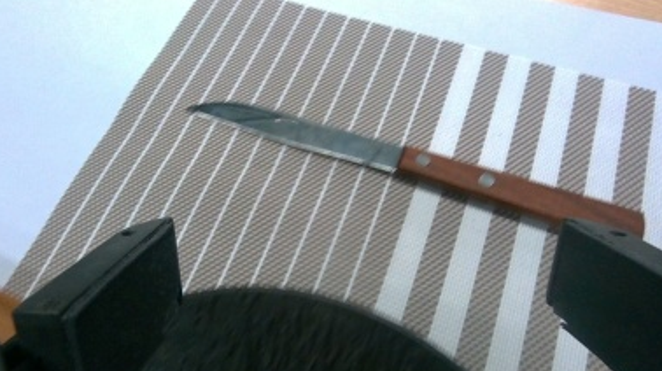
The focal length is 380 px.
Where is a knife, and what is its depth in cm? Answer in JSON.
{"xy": [542, 202], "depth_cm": 15.2}
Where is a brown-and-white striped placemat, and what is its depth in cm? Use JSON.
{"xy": [295, 221], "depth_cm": 16.5}
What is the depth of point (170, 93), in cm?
19.4
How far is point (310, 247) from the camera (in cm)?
16.0
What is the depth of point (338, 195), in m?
0.168
